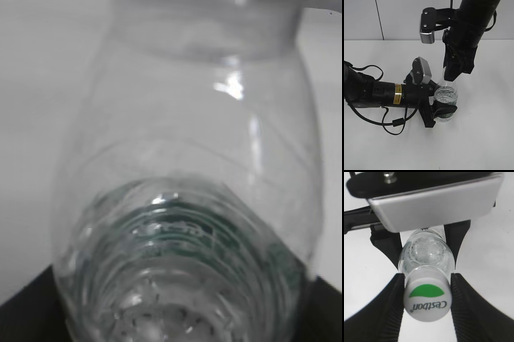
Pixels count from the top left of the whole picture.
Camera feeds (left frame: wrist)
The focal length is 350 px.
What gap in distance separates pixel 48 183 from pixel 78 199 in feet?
0.076

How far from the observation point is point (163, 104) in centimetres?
33.0

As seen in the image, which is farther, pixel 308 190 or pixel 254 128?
pixel 254 128

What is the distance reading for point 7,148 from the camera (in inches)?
10.18

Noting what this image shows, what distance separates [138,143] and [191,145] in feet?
0.142

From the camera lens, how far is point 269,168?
27.1 cm

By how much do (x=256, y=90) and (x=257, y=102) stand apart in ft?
0.083

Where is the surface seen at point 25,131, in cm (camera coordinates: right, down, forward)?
(-11.3, -3.0, 27.3)

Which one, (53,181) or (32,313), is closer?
(32,313)

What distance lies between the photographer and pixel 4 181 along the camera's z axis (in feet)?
0.765

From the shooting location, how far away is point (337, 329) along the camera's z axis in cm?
7.0

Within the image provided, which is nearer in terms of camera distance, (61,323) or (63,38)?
(61,323)

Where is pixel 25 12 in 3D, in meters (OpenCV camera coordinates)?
(-0.192, -0.211, 0.460)

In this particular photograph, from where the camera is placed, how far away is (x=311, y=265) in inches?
8.24

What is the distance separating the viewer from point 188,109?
32.7 centimetres

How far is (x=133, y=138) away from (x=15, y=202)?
10.5 cm

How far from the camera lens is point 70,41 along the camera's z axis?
0.405 meters
